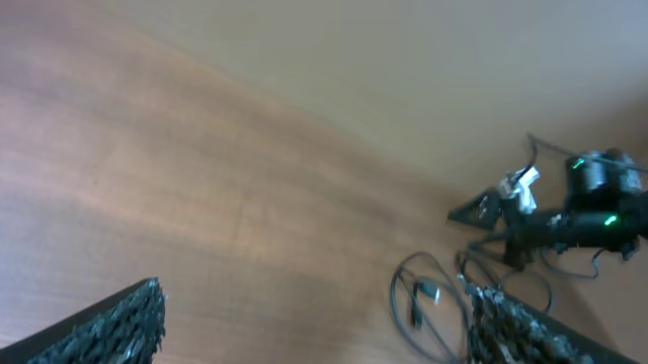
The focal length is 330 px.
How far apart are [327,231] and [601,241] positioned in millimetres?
351

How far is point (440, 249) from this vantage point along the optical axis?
0.62 m

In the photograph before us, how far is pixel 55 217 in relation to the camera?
29.0 cm

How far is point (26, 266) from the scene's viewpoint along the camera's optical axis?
0.26 m

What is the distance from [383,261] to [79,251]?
381 millimetres

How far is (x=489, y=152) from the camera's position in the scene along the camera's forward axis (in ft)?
2.63

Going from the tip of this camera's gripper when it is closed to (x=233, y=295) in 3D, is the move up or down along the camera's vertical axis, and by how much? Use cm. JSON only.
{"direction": "down", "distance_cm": 8.2}

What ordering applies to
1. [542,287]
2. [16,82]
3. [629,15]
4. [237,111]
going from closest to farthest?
[16,82] < [237,111] < [629,15] < [542,287]

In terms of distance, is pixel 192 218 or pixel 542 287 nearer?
pixel 192 218

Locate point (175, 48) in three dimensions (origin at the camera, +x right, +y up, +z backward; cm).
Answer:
(-26.8, 24.3, -58.5)

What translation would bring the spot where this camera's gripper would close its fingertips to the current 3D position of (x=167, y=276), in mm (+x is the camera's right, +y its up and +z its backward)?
(-149, -55, -216)

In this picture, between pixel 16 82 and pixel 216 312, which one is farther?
pixel 16 82

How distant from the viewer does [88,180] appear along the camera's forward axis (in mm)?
331

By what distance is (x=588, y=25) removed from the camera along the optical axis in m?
0.61

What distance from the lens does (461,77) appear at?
66.2 cm

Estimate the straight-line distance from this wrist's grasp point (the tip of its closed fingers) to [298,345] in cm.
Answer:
27.8

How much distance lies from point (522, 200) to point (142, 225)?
492 millimetres

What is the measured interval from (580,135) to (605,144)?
84 mm

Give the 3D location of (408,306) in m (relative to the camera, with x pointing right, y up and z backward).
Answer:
(0.120, -0.177, -0.467)

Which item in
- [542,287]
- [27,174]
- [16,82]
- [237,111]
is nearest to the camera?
[27,174]

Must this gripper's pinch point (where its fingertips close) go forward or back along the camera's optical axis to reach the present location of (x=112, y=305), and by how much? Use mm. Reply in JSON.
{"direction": "back", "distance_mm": 21}

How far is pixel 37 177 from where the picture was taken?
0.30 m

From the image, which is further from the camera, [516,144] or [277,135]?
[516,144]

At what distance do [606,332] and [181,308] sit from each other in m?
0.99

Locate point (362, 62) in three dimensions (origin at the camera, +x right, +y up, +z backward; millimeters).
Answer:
(73, 232, -629)

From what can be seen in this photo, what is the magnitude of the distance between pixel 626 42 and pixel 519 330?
0.83 metres

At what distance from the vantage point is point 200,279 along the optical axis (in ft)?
1.07
